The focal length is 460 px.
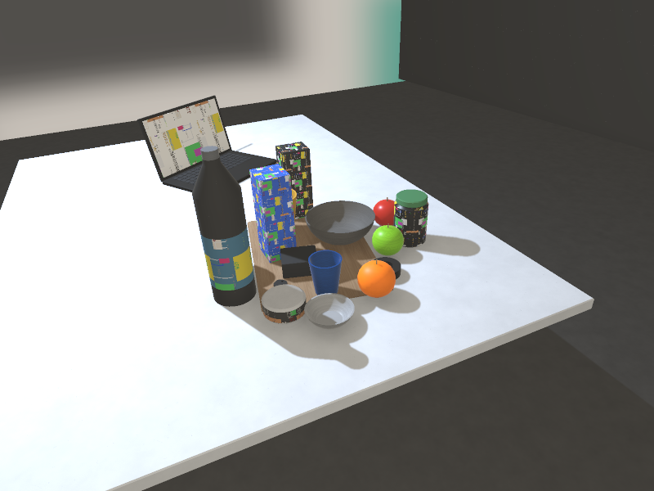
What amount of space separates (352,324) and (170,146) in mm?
946

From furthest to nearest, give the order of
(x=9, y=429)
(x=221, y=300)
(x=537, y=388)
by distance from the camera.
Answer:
1. (x=537, y=388)
2. (x=221, y=300)
3. (x=9, y=429)

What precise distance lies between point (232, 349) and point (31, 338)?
1.276 ft

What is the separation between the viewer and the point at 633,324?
190.9 centimetres

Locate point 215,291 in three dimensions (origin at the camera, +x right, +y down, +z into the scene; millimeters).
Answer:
(-221, 92, 912)

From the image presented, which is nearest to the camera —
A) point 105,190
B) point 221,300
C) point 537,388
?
point 221,300

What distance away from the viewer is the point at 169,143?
146.7 centimetres

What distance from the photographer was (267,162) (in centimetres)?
156.1

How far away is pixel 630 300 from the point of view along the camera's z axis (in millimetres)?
2039

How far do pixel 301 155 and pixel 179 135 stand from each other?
1.856 feet

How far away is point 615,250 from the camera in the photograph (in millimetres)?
2386

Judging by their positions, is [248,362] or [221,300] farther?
[221,300]

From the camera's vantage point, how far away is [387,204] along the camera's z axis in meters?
1.135

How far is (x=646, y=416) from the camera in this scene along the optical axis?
5.009 feet

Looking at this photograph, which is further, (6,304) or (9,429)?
(6,304)

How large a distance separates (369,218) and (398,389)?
817mm

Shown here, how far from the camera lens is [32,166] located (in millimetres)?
1655

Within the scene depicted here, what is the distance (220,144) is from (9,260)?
767 millimetres

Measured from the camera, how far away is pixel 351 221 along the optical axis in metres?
1.162

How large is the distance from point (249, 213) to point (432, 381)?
0.942 m

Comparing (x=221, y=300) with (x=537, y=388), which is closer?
(x=221, y=300)

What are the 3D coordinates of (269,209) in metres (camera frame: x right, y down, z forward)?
(-0.122, -0.077, 0.977)

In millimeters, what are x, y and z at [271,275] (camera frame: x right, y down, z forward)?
(-122, 65, 1000)
